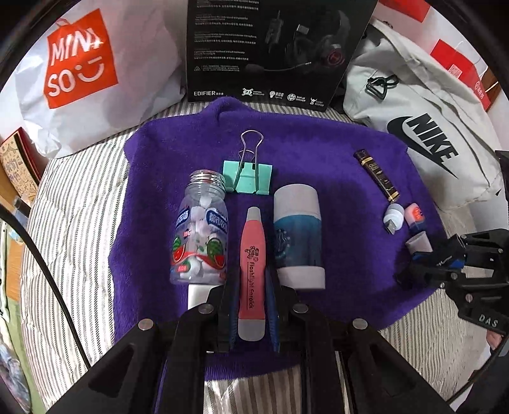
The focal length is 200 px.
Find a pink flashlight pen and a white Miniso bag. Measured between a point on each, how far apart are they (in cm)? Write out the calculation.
Pink flashlight pen: pixel (251, 312), depth ≈ 10.9 cm
White Miniso bag: pixel (126, 82), depth ≈ 12.2 cm
Gap in the image plane ≈ 22.2 cm
Depth gap = 12.2 − 10.9 = 1.3 cm
Distance = √(gap in the image plane² + depth gap²) = √(22.2² + 1.3²) = 22.2 cm
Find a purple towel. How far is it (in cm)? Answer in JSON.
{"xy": [308, 150], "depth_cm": 20.4}
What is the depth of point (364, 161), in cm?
20.6
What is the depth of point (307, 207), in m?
0.132
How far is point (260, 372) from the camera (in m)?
0.089
